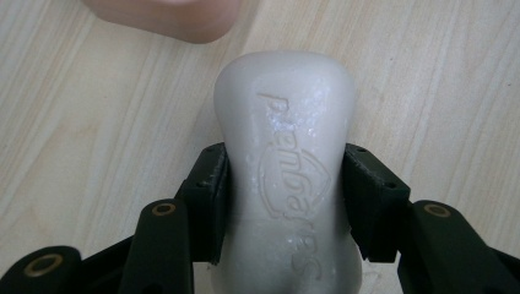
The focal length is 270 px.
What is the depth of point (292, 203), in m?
0.071
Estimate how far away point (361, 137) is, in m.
0.133
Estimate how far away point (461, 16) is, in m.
0.136
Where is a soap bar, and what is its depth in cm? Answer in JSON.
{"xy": [194, 21], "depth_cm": 12.1}
